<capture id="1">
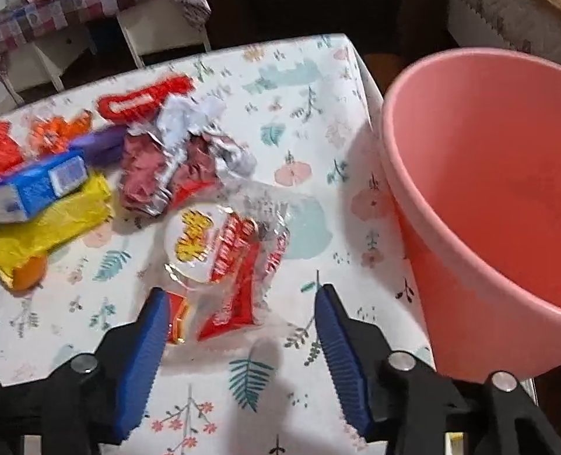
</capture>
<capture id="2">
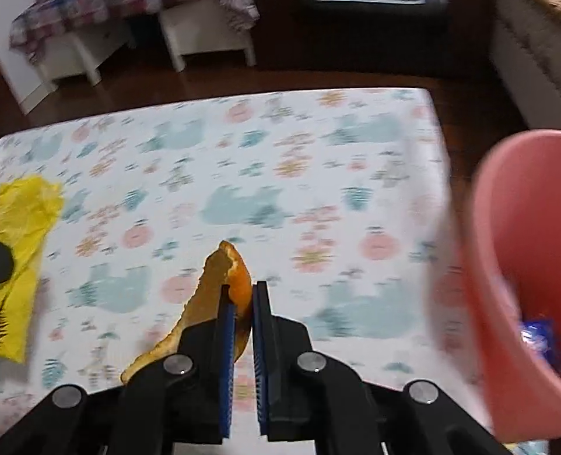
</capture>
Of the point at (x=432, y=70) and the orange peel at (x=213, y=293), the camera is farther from the point at (x=432, y=70).
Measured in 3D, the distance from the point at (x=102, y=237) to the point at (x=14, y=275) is 0.133 meters.
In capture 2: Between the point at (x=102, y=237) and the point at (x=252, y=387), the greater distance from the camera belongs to the point at (x=102, y=237).
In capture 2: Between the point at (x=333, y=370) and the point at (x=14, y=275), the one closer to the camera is the point at (x=333, y=370).
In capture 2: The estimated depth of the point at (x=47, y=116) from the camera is 1.492 meters.
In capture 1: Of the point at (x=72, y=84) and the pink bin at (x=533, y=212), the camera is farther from the point at (x=72, y=84).
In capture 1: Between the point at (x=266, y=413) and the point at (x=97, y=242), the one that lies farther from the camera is the point at (x=97, y=242).
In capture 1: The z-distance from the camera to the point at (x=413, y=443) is 0.055 meters.
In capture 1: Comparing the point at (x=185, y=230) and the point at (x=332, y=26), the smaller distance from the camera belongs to the point at (x=185, y=230).
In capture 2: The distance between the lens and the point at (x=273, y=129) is 0.307 meters.
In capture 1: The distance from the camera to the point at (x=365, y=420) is 0.068 meters.
